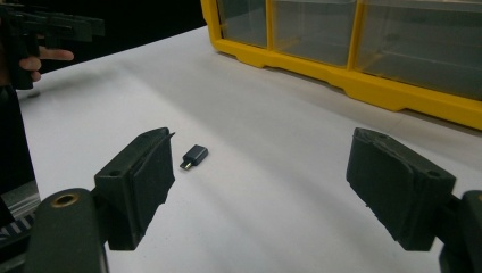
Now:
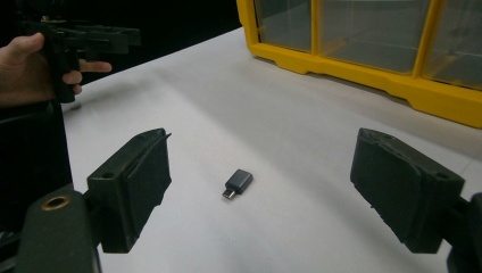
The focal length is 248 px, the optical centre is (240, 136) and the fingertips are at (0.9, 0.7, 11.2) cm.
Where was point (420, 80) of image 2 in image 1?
[352, 72]
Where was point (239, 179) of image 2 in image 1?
[196, 153]
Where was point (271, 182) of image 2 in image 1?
[226, 157]
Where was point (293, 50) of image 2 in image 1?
[251, 45]
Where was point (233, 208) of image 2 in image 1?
[191, 178]
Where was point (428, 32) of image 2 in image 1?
[357, 32]
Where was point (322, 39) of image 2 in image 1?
[276, 36]
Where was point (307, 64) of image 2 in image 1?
[263, 58]
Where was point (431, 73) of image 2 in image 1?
[361, 67]
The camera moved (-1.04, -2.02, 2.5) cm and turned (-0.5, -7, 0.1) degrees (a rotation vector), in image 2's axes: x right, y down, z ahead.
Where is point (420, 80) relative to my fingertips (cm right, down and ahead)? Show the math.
Match in image 1: (352, 72)
Lens distortion: small
Corrected for the turn = (352, 72) rotated by (0.5, 7, -0.1) degrees = (391, 65)
Shift in x = 391 - 420 = -29 px
Pixels from centre = 391 - 240 = 151 px
Depth = (focal length * move right - pixels from centre * move ahead) / shift = (248 * (-1.04) - 151 * 2.5) / (-29) = (-257.92 - 377.5) / (-29) = -635.42 / (-29) = 21.9 cm
Right of the camera = (x - centre x) * depth / focal length = (420 - 240) * 21.9 / 248 = 15.9 cm
Down from the camera = (y - centre y) * depth / focal length = (80 - 136) * 21.9 / 248 = -4.9 cm
Offset = (right, down, depth) - fingertips = (15.9, -4.9, 21.9) - (0.9, 0.7, 11.2) = (15.0, -5.6, 10.7) cm
Would the fingertips close on that exact spot? no
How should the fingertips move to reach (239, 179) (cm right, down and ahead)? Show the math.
Match in image 1: (196, 153)
Lens distortion: small
Corrected for the turn = (196, 153) rotated by (0.5, 7, -0.1) degrees = (227, 151)
Shift in y = 151 - 179 = -28 px
Pixels from centre = 151 - 136 = 15 px
Depth = (focal length * move down - pixels from centre * move ahead) / shift = (248 * (-2.02) - 15 * 2.5) / (-28) = (-500.96 - 37.5) / (-28) = -538.46 / (-28) = 19.2 cm
Right of the camera = (x - centre x) * depth / focal length = (239 - 240) * 19.2 / 248 = -0.1 cm
Down from the camera = (y - centre y) * depth / focal length = (179 - 136) * 19.2 / 248 = 3.3 cm
Offset = (right, down, depth) - fingertips = (-0.1, 3.3, 19.2) - (0.9, 0.7, 11.2) = (-1.0, 2.6, 8.0) cm
Would the fingertips close on that exact spot? no
